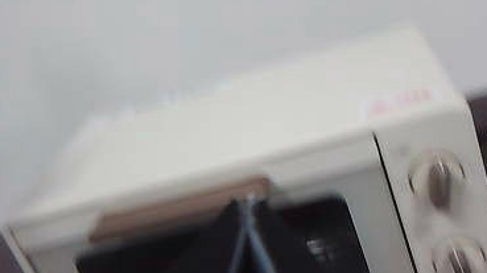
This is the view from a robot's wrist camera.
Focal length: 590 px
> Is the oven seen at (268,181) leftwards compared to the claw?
No.
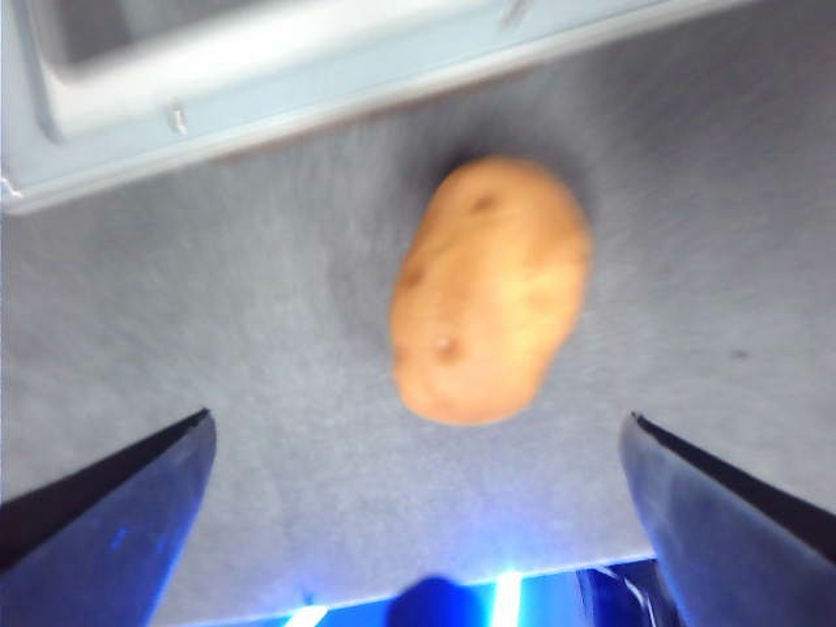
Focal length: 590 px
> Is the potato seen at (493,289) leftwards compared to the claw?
No.
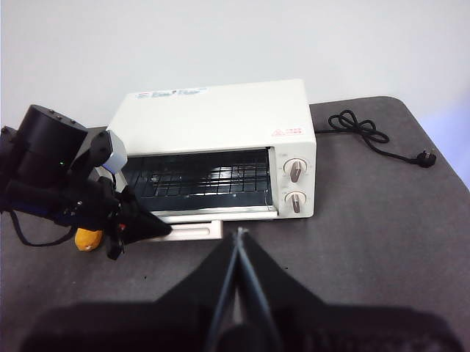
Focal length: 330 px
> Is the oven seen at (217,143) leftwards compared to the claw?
Yes.
